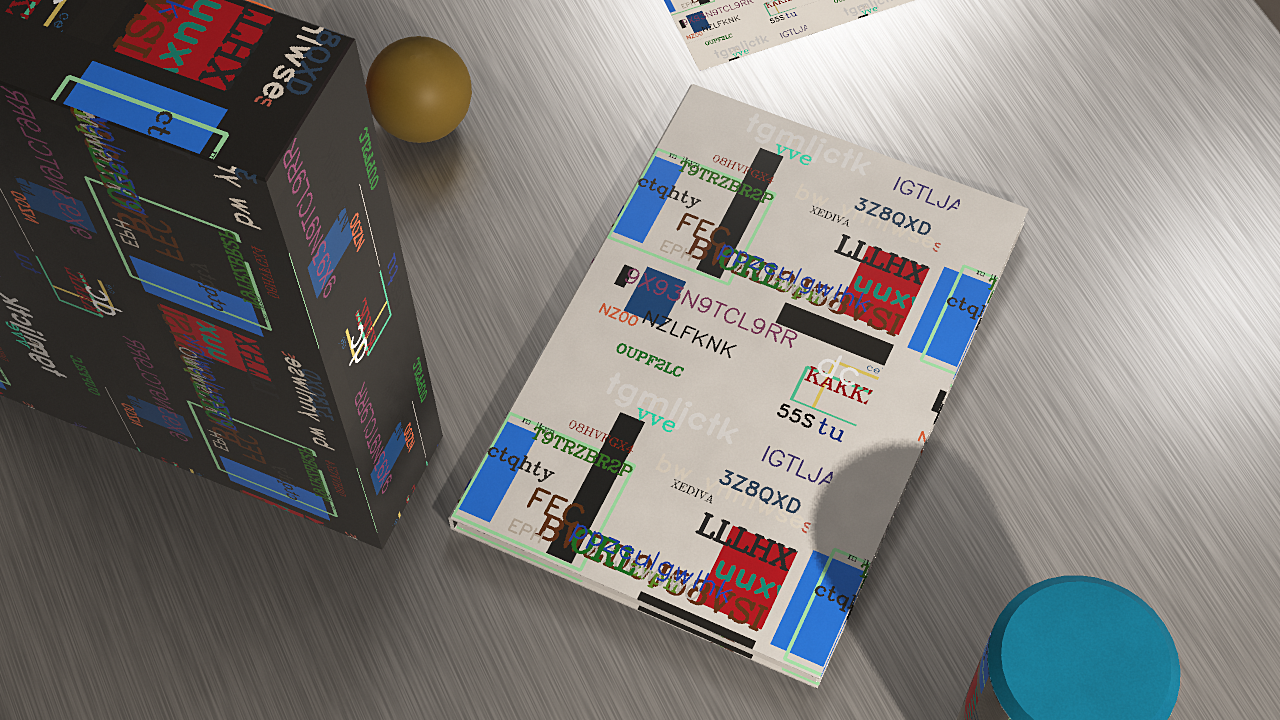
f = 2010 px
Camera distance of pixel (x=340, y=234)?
0.670 m
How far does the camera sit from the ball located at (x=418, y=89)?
0.903 m
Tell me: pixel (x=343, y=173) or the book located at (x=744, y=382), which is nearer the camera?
pixel (x=343, y=173)
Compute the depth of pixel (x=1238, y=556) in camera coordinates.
0.838 m
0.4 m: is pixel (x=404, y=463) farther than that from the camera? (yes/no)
yes
